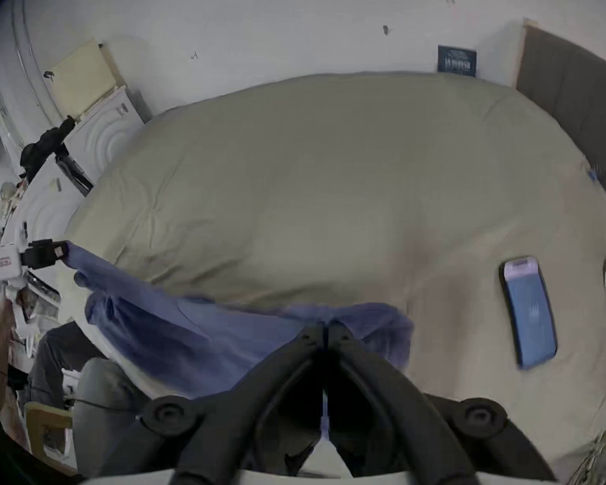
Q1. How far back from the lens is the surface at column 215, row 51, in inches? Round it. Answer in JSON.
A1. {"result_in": 32}

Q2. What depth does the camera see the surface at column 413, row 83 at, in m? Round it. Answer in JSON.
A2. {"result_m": 0.57}

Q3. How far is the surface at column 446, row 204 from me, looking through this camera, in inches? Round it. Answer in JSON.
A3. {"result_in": 12}

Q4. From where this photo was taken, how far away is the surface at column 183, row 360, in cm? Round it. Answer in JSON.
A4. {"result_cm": 26}

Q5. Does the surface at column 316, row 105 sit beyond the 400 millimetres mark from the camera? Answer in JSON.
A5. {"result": true}

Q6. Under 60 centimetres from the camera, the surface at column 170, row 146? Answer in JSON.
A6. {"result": false}

